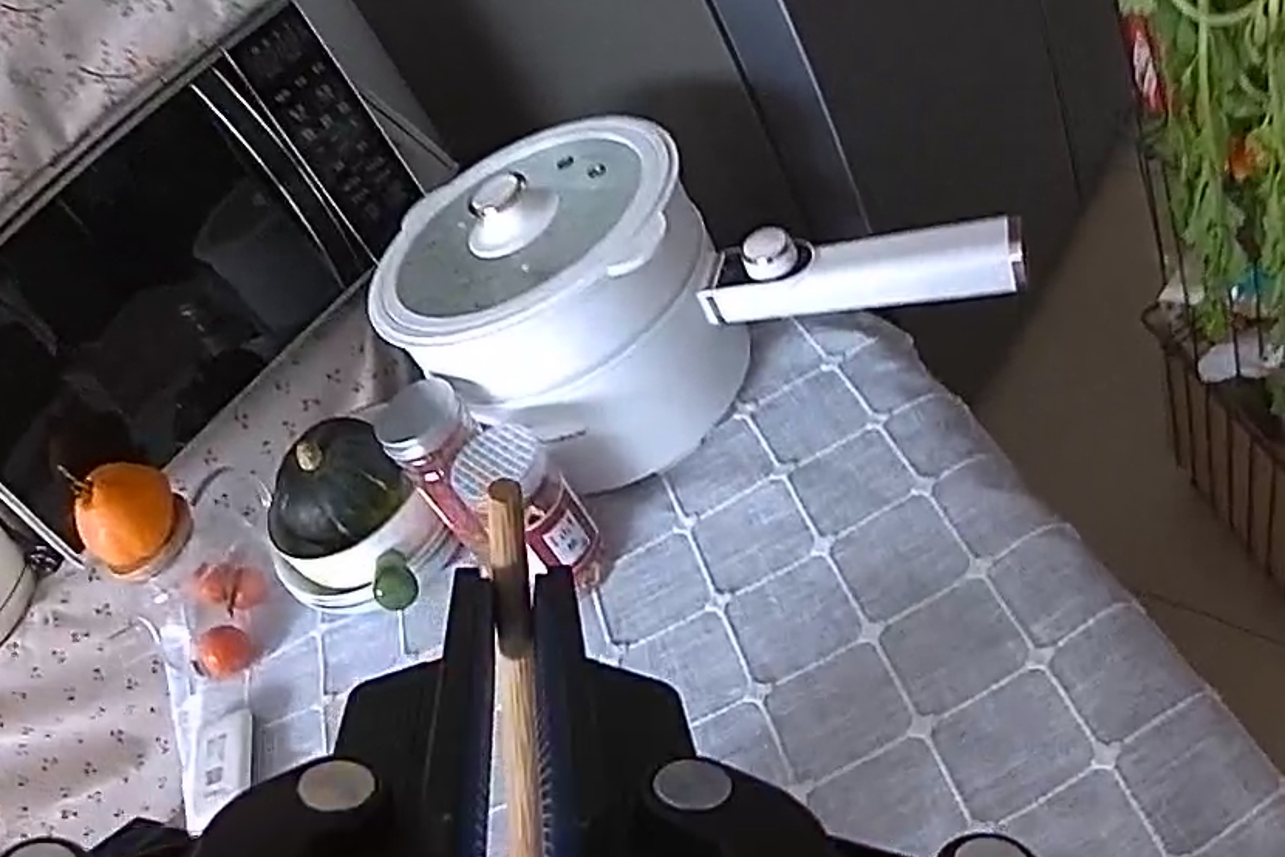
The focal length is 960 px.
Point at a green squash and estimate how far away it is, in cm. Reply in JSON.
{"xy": [339, 491], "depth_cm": 67.7}
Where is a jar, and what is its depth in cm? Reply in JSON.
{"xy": [562, 532], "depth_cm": 58.5}
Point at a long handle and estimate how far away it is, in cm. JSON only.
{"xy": [777, 274], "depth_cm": 57.8}
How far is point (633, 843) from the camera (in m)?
0.075
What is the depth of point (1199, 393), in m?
0.594
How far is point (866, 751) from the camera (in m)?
0.439
